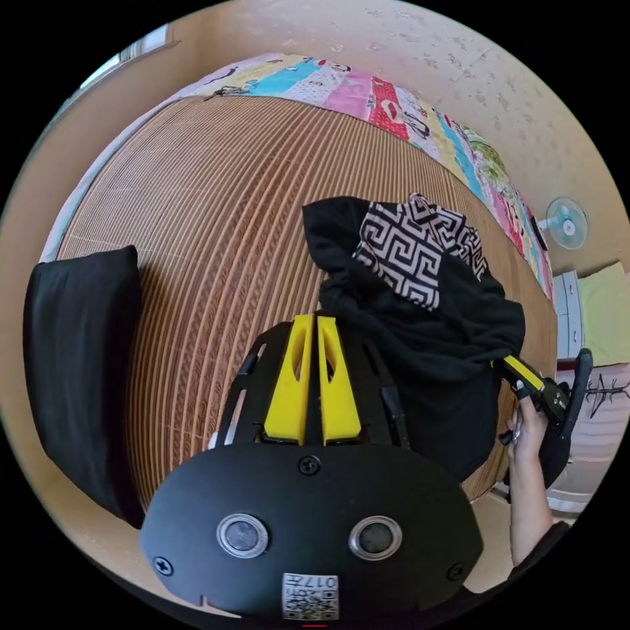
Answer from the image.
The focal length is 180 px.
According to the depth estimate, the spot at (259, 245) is 20.0 cm from the camera.
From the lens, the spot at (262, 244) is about 20.1 cm away.
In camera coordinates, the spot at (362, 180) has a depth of 24.5 cm.
